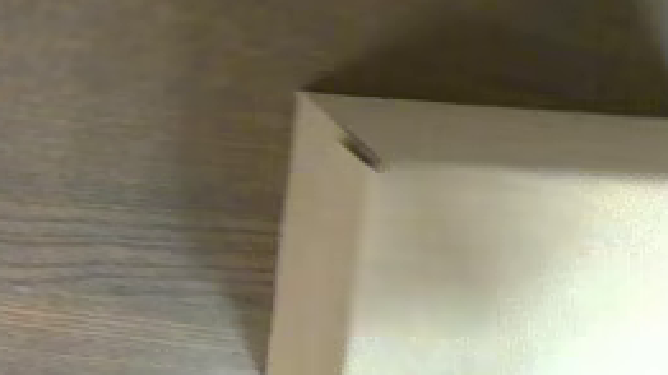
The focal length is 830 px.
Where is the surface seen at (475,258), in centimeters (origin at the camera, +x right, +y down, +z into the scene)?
(4.3, 2.1, 25.3)

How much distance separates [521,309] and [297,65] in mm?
131

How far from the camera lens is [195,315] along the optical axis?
1.150ft

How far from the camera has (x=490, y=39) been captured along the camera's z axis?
0.34 metres

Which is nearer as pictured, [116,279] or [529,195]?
[529,195]

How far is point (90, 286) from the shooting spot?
33.5 centimetres

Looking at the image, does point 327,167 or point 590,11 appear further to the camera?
point 590,11

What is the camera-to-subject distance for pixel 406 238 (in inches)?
9.64

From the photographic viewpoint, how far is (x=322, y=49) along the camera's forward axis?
0.33 meters

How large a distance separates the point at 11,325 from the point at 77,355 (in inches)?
1.16

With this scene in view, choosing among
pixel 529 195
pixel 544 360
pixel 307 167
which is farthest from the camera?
pixel 307 167

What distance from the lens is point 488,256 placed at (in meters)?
0.25

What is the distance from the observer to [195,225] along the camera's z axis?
0.34m

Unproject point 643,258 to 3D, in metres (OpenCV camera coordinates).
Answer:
(0.101, 0.023, 0.270)

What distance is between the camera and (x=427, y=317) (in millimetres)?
255

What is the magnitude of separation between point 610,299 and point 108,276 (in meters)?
0.19

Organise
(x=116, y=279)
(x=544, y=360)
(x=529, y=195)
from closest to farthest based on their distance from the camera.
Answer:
(x=529, y=195) < (x=544, y=360) < (x=116, y=279)

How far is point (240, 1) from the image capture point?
1.029 ft

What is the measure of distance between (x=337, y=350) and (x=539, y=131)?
4.58 inches

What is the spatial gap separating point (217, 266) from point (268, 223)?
0.03 meters

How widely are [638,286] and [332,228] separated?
0.336ft

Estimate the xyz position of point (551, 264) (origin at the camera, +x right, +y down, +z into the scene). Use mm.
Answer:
(68, 24, 261)

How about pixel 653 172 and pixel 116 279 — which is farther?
pixel 116 279
